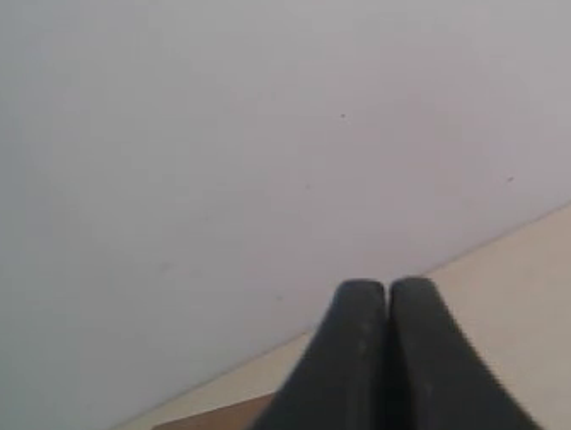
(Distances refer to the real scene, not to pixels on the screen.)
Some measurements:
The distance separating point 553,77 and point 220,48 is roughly 26 cm.
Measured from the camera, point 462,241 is 72 cm away.
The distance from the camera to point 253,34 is 64 cm.
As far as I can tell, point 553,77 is 63 cm from the camera.
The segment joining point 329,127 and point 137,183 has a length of 17 cm.
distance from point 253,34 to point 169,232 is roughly 20 cm
